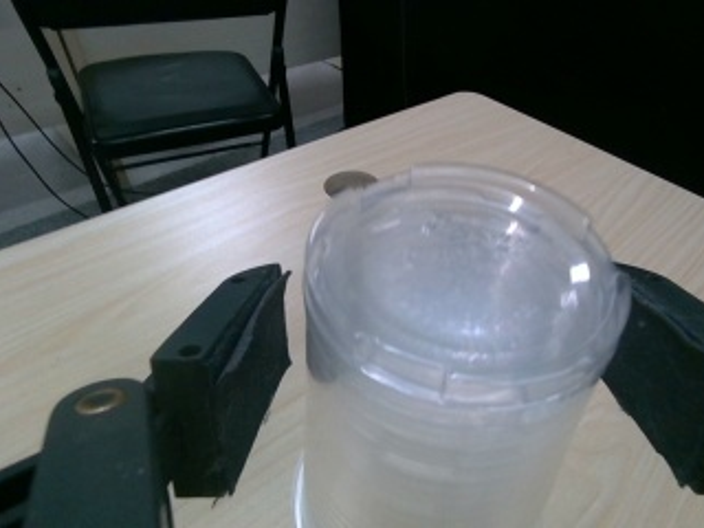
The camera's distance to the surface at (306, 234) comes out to 368mm.
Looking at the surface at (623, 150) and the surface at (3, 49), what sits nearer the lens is the surface at (623, 150).
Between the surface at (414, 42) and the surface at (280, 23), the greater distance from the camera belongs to the surface at (414, 42).
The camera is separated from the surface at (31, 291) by 324mm.
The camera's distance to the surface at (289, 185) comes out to 415mm.
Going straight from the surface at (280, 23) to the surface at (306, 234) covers 771mm.
